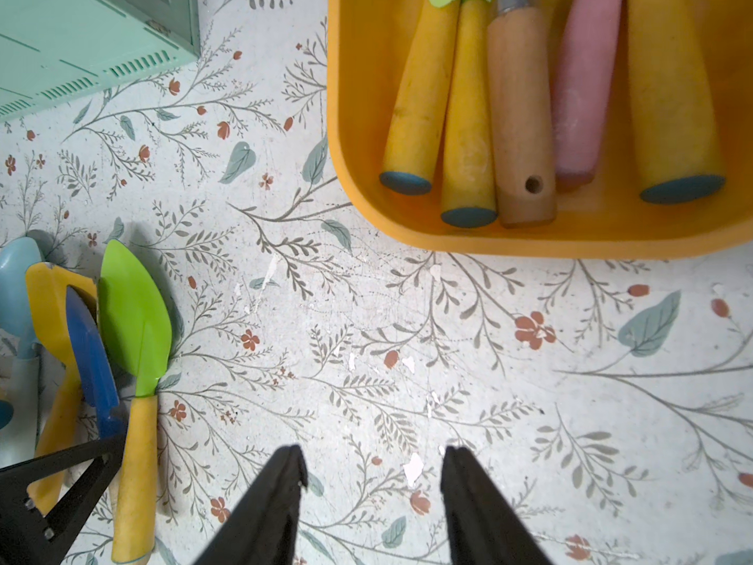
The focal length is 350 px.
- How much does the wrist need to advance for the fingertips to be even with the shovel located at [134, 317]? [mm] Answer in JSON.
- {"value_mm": 158}
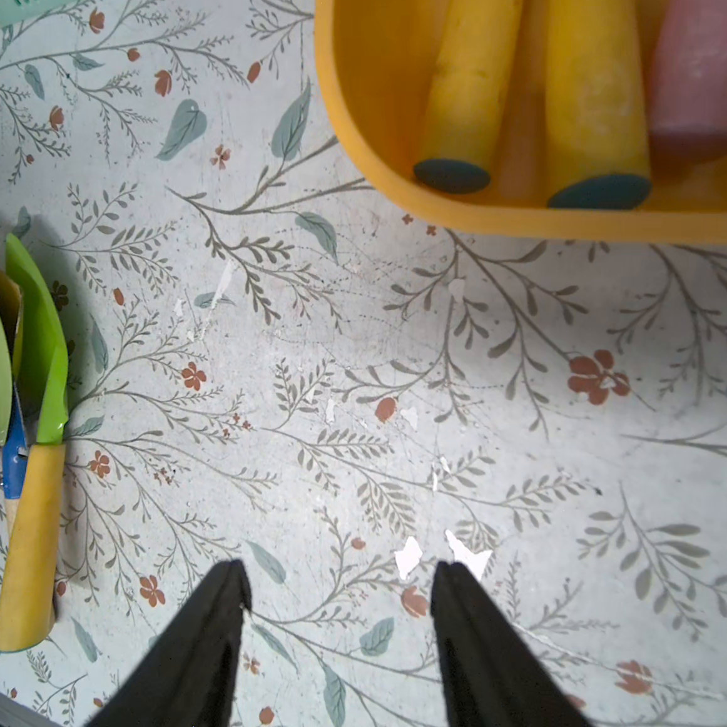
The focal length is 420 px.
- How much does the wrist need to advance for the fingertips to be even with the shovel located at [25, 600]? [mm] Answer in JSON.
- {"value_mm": 81}
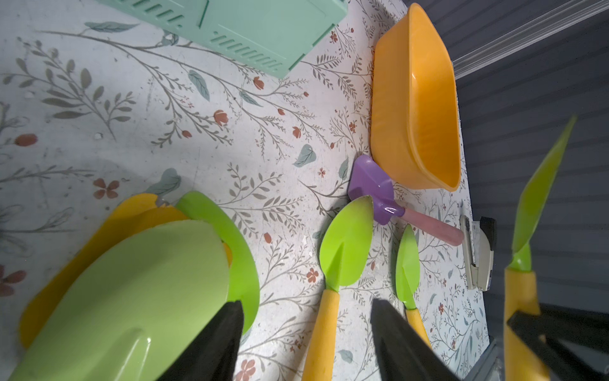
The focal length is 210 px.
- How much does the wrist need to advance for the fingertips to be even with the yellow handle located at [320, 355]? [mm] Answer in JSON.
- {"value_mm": 39}
